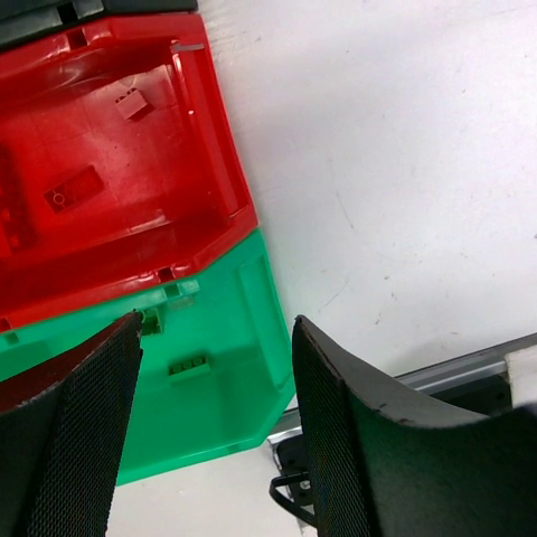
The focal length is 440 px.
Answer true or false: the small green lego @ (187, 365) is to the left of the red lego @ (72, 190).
false

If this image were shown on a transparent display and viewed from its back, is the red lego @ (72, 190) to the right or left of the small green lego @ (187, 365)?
right

